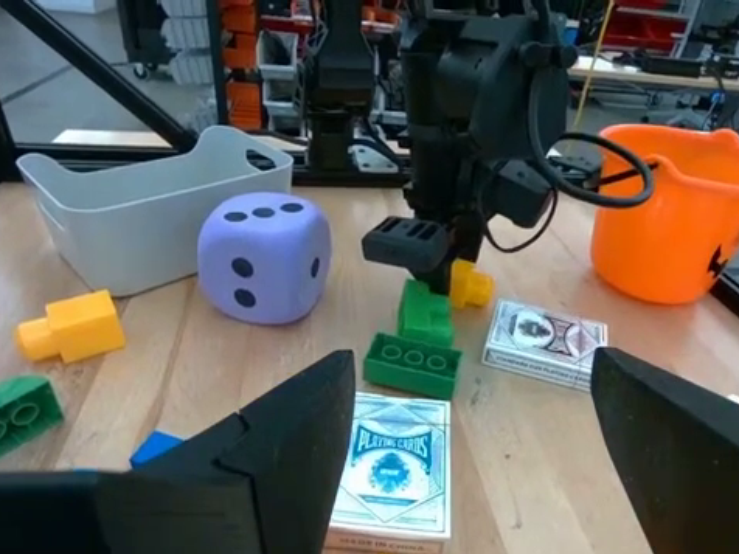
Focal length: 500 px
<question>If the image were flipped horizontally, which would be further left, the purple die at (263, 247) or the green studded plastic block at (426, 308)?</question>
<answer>the green studded plastic block</answer>
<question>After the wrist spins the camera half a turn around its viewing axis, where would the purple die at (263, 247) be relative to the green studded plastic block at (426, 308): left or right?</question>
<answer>right</answer>
